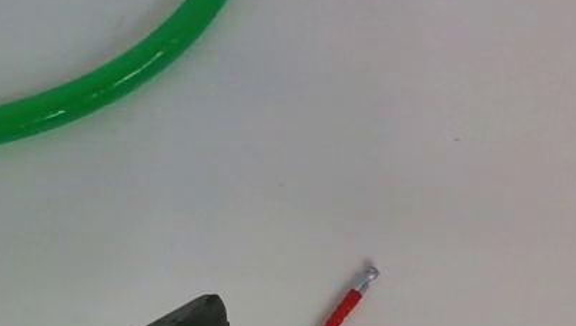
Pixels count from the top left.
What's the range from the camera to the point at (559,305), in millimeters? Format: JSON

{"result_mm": 267}

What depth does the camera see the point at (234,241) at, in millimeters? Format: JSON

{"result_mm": 244}

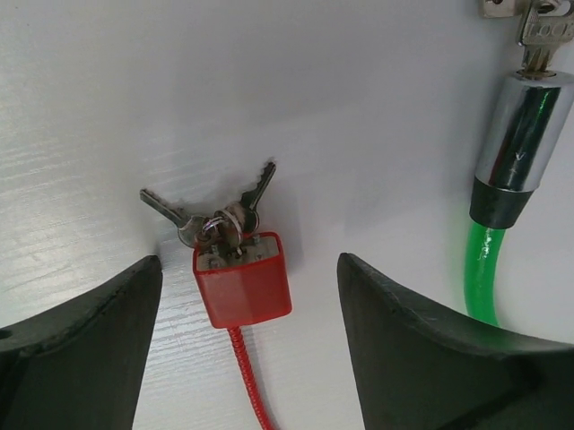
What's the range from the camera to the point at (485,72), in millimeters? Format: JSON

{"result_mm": 144}

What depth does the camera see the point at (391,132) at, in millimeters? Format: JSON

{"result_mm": 146}

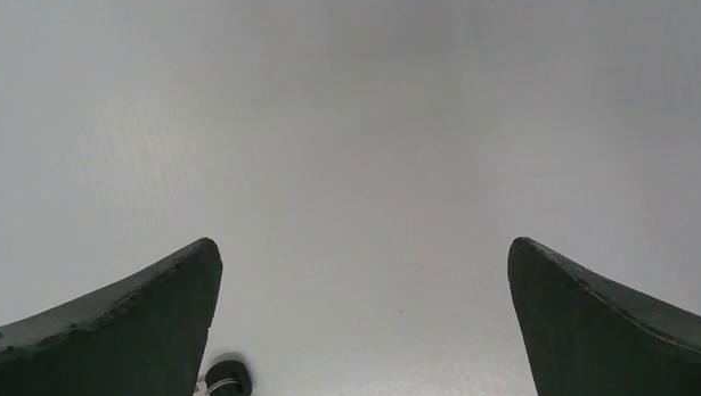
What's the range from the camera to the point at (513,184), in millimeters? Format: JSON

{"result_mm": 204}

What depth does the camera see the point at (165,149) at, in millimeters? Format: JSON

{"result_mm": 243}

